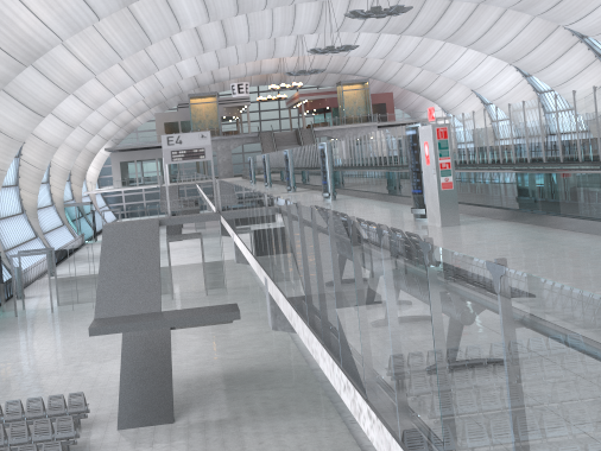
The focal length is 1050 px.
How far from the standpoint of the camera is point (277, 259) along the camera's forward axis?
38.5 feet

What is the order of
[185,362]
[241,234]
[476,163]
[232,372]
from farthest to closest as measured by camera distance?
1. [185,362]
2. [232,372]
3. [476,163]
4. [241,234]

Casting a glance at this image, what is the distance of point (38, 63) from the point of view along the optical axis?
204 ft

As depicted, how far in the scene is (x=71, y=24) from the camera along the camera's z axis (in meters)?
47.7

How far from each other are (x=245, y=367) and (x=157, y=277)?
250 inches

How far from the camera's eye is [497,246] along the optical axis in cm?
1432

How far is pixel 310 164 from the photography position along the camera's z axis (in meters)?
60.5

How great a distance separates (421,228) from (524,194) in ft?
6.51

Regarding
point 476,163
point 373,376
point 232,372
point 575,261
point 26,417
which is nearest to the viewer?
point 373,376

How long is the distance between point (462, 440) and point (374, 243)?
1599mm

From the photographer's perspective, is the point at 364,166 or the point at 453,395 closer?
the point at 453,395

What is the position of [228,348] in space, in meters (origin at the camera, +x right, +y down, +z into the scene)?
(-2.53, 4.30, 37.64)

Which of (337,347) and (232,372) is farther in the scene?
(232,372)

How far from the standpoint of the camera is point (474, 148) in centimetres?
2607

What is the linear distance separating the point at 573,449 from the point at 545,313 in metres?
0.35

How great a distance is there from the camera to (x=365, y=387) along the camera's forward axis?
6196 millimetres

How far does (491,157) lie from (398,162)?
35.5 ft

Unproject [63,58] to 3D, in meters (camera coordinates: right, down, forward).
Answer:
(-14.24, -10.03, 62.88)

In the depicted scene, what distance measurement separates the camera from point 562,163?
1927cm

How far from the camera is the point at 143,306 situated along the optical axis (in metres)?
27.2

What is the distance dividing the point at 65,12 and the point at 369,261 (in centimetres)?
4319

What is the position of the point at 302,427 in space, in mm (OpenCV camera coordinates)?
(47, 4817, 25661)

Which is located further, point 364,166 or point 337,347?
point 364,166
